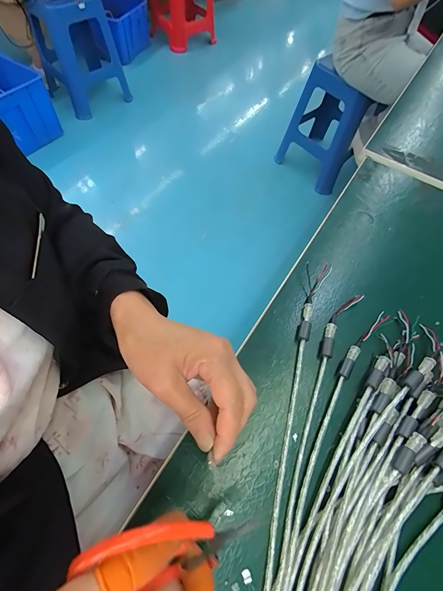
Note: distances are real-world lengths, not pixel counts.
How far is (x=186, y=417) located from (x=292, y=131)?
5.567ft

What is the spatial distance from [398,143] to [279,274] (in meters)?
1.515

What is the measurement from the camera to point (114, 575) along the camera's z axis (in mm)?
136

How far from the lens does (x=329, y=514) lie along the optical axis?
22.7 centimetres

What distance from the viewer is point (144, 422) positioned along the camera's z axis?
44.1 centimetres

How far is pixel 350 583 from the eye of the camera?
20.8cm

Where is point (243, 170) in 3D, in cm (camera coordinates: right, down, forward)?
(14.7, -83.3, 194.5)

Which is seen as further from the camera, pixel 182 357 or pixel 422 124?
pixel 422 124

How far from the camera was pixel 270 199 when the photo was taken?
6.161 feet

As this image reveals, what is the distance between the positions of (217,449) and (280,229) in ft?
6.022

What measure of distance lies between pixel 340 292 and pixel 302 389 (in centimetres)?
12.6

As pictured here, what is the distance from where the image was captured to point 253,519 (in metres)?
0.234

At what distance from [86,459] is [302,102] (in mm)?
1731

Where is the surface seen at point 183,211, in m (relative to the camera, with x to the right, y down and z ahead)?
(-0.298, -0.655, 2.269)

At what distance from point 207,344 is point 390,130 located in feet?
1.763

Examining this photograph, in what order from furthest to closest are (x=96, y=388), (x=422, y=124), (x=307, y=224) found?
1. (x=307, y=224)
2. (x=422, y=124)
3. (x=96, y=388)

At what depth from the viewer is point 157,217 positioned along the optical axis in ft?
7.593

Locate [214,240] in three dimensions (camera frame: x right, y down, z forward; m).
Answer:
(-0.049, -0.413, 2.186)

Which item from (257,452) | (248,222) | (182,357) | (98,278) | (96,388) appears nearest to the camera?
(182,357)

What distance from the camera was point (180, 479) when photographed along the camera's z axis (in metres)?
0.246

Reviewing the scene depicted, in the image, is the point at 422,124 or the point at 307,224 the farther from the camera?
the point at 307,224

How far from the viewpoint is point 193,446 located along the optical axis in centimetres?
25.6
